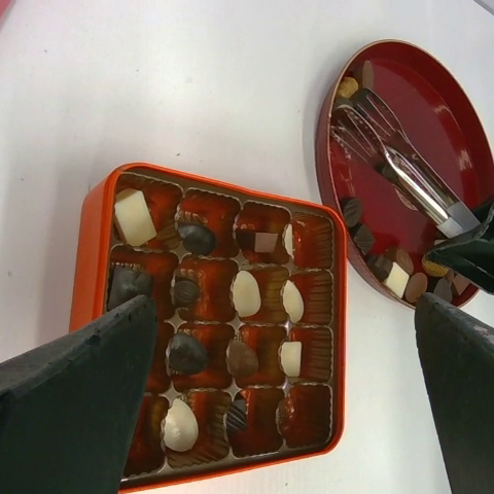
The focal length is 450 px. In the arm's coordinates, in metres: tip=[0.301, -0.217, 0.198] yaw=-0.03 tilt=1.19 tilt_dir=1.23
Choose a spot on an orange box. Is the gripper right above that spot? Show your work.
Orange box: pixel (290, 429)
Going straight down, the gripper lands at: (114, 321)
Error right in the picture ≈ 0.115 m
Error up in the picture ≈ -0.076 m
Picture right, in the arm's axes = (cos(yaw), sin(yaw)) = (cos(-0.03), sin(-0.03)) = (1.000, -0.030)
Picture up, in the arm's axes = (-sin(yaw), cos(yaw)) = (0.030, 1.000)
Move = error right · picture right + error up · picture up = 0.115 · (1.000, -0.030) + (-0.076) · (0.030, 1.000) = (0.113, -0.079) m
New position = tip + move = (0.301, -0.217) + (0.113, -0.079) = (0.414, -0.296) m
Length of the move = √(0.113² + (-0.079)²) = 0.138 m
Lined up (within 0.02 m)? 0.138 ≥ 0.02, so no
